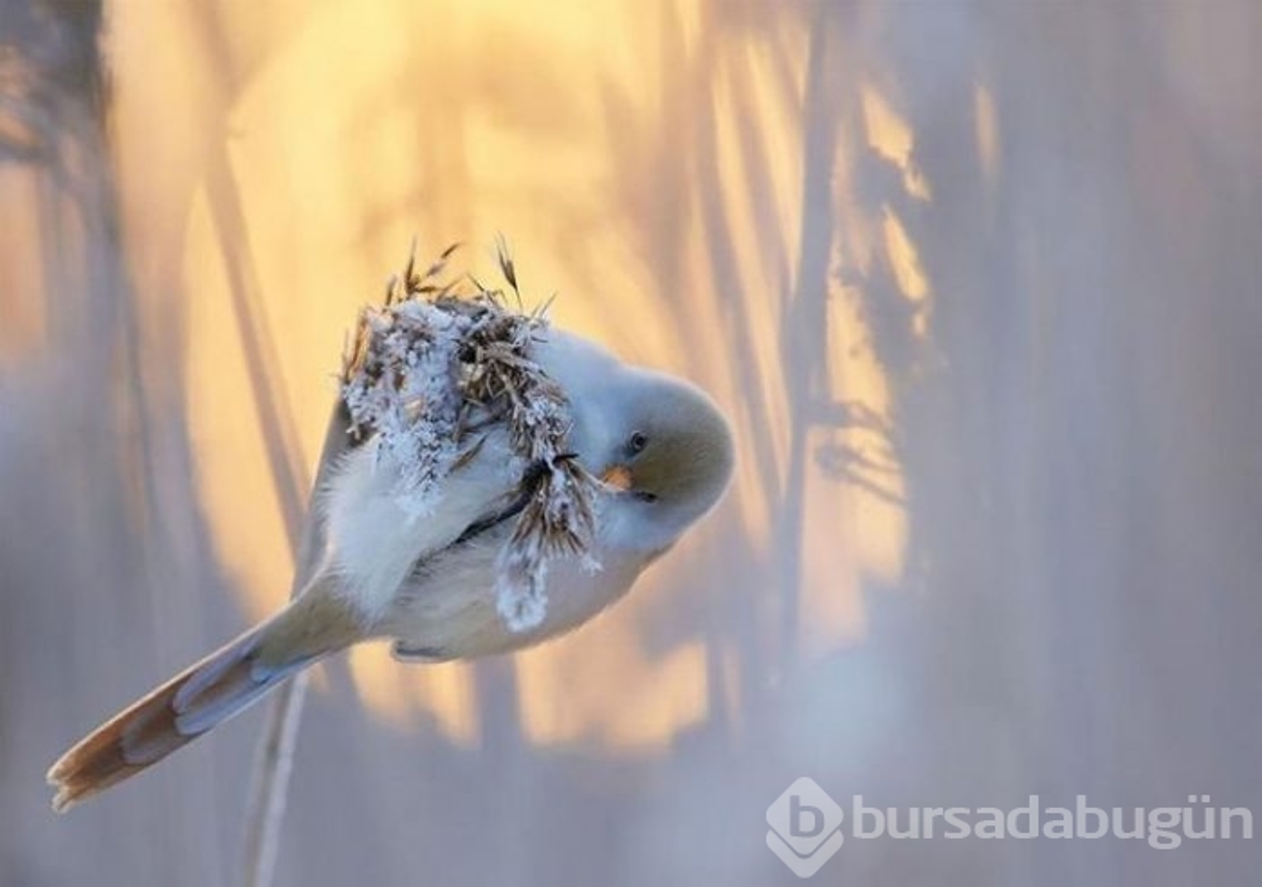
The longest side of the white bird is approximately 15.0 centimeters.
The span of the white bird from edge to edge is 5.6 centimeters.
